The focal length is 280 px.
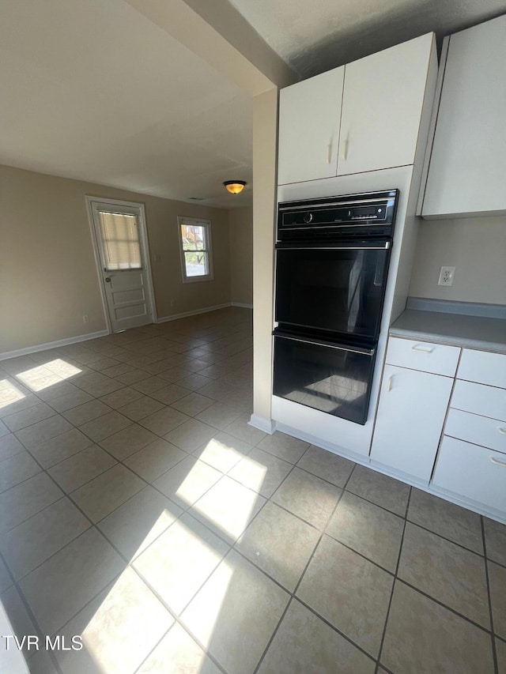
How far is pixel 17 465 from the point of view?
5.94 ft

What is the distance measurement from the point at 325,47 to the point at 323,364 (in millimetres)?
1690

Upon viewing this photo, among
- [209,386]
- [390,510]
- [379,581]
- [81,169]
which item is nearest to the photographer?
[379,581]

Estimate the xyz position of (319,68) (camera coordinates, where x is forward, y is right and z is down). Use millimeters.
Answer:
(1608, 385, -1567)

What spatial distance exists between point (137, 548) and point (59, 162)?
12.7 ft

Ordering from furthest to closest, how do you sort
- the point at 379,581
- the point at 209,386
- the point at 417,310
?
the point at 209,386
the point at 417,310
the point at 379,581

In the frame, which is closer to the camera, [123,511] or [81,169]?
[123,511]

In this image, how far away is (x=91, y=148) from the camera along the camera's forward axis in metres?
2.75

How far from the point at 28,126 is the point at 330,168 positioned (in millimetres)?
2567

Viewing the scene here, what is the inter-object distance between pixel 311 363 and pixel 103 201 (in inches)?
168

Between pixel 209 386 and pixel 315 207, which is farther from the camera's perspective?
pixel 209 386

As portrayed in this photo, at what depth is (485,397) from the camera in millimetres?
1286

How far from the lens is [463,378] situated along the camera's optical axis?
1.32m

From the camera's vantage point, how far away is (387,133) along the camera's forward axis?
1.27 m

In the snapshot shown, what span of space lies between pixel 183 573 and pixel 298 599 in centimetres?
49

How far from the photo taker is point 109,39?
1.42 meters

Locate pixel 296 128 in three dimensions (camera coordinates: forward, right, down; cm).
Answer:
(149, 24, -113)

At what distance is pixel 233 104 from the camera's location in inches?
79.6

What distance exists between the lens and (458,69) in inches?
50.4

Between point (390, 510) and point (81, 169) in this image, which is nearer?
point (390, 510)

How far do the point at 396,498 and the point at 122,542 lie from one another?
1.44m

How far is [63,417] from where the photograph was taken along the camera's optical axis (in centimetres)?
232

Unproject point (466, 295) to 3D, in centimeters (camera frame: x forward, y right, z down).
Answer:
(172, 132, -26)
